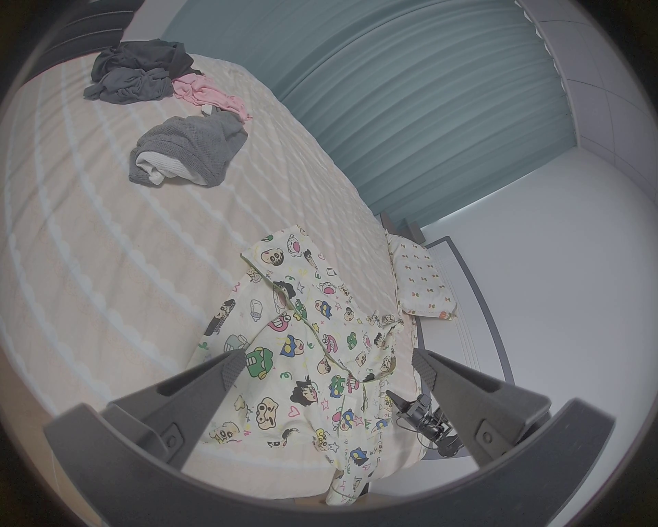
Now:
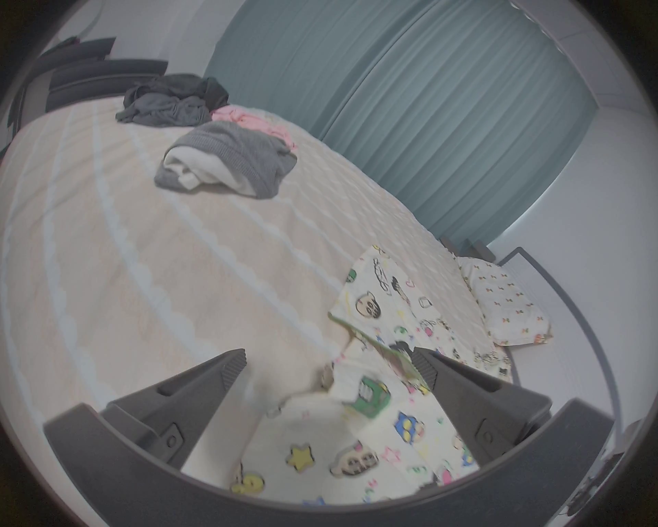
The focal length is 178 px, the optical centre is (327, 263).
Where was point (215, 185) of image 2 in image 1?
[176, 178]
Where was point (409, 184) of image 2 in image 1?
[361, 159]
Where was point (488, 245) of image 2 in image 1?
[422, 228]
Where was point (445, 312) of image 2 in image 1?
[352, 281]
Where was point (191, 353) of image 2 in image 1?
[174, 300]
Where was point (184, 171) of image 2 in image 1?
[152, 170]
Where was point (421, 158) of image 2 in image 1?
[377, 137]
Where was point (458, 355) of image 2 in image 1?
[351, 313]
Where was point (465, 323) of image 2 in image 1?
[372, 291]
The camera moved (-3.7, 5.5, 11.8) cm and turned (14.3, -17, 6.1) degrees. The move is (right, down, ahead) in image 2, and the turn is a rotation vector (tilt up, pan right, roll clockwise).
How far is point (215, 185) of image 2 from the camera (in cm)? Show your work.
In image 1: (176, 178)
Lens distortion: too large to triangulate
Depth by eye ~ 22.1 cm
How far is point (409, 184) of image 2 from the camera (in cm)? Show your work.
In image 1: (361, 159)
Lens distortion: too large to triangulate
Depth by eye ~ 123.6 cm
